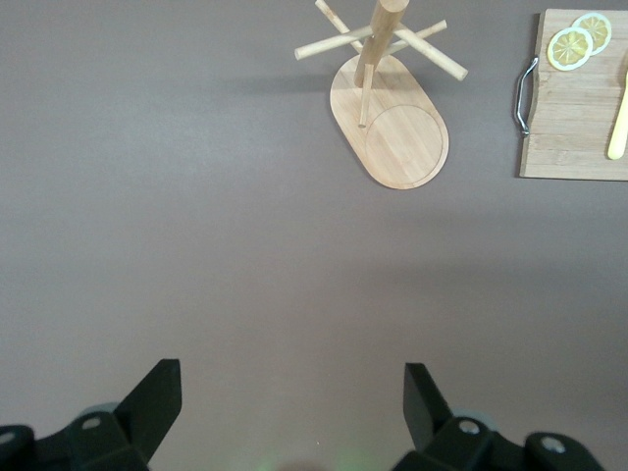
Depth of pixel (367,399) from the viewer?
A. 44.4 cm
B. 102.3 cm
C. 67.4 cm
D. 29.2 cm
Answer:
C. 67.4 cm
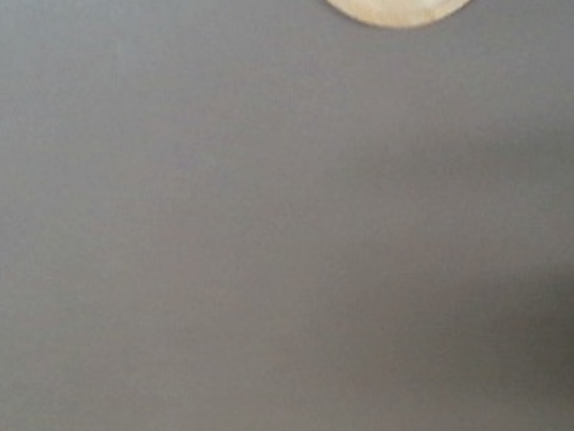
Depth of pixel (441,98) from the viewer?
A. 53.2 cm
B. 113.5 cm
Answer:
A. 53.2 cm
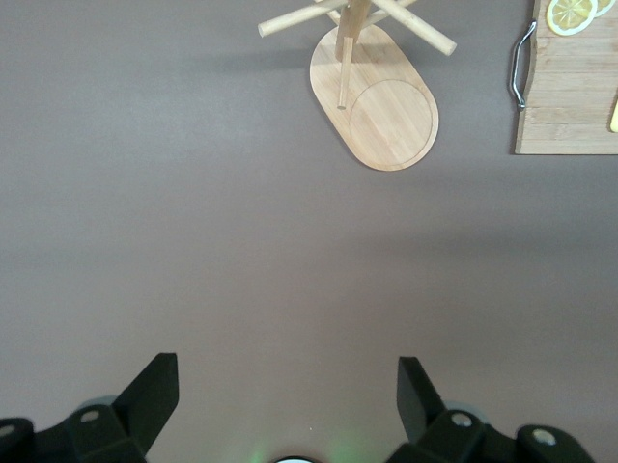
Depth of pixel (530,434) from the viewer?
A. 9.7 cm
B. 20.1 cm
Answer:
A. 9.7 cm
